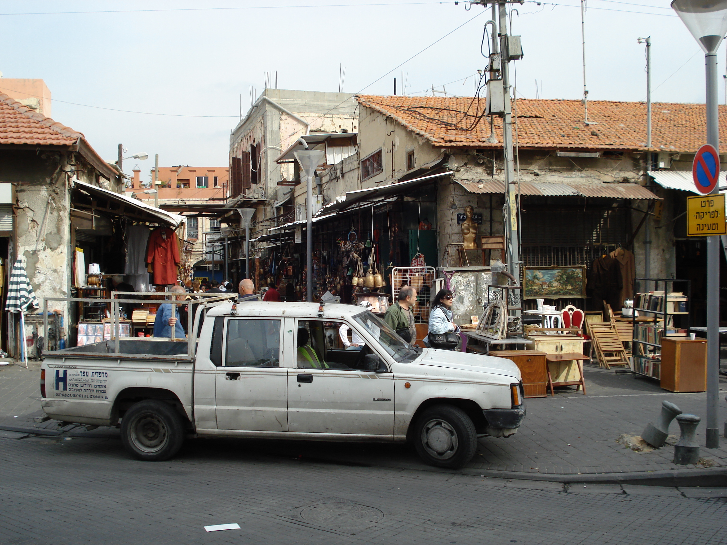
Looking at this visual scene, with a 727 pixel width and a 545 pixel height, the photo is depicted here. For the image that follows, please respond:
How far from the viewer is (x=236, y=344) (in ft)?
19.8

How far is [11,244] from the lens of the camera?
11.5 metres

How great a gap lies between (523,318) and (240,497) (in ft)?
22.2

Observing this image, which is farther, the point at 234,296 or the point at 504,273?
the point at 504,273

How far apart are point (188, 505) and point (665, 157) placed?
1283 cm

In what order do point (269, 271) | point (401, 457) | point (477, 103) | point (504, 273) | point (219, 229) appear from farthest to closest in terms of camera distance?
point (219, 229) > point (269, 271) > point (477, 103) > point (504, 273) > point (401, 457)

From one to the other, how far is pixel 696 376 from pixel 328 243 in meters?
12.5

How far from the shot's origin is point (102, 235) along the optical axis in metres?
15.2

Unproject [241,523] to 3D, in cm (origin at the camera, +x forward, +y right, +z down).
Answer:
(444, -94, 193)

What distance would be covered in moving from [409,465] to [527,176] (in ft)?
27.9

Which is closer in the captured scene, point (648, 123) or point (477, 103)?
point (648, 123)

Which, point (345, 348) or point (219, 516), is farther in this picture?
point (345, 348)

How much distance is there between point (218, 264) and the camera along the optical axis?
153 feet

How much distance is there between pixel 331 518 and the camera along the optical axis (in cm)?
457

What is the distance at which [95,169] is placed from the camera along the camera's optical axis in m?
14.0

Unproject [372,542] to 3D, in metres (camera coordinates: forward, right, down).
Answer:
(4.12, 0.06, 1.93)

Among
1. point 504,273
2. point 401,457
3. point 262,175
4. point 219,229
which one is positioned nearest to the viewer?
point 401,457

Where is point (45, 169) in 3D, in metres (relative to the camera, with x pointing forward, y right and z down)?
(11.67, -6.42, -2.08)

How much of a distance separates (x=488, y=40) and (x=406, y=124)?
3.98m

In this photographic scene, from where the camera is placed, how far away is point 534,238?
1282cm

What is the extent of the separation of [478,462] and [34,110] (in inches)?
493

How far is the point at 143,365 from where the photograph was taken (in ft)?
20.2

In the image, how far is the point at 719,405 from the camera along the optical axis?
7.93m
